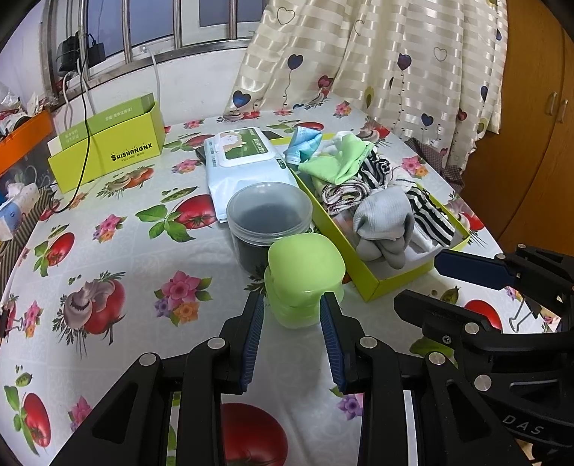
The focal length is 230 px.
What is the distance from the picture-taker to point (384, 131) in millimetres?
406

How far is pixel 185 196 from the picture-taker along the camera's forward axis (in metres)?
0.297

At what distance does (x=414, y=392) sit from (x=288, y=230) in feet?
0.426

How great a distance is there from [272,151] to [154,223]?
171mm

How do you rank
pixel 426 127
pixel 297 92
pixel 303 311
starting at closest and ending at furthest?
pixel 303 311, pixel 297 92, pixel 426 127

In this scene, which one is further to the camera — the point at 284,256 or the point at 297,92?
the point at 297,92

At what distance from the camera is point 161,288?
0.636 feet

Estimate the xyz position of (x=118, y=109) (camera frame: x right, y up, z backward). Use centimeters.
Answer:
(-31.8, 23.6, -30.2)

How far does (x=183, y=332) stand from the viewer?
0.165 metres

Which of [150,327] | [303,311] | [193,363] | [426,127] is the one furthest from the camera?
[426,127]

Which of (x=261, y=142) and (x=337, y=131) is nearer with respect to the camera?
(x=261, y=142)

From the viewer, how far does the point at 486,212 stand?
717 mm

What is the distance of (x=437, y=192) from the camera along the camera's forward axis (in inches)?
12.24

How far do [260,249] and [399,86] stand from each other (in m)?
0.777

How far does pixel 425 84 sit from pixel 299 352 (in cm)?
85.3

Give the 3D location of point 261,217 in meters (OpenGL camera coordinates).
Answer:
(-0.021, 0.013, -0.194)

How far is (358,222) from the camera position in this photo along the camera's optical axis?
191 mm

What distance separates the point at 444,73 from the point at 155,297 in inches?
36.35

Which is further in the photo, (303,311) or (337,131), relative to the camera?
(337,131)

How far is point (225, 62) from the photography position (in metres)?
0.456

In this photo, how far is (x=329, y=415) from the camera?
122 millimetres

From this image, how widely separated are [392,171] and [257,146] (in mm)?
169

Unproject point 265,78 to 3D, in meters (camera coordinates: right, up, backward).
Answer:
(-0.055, 0.391, -0.489)
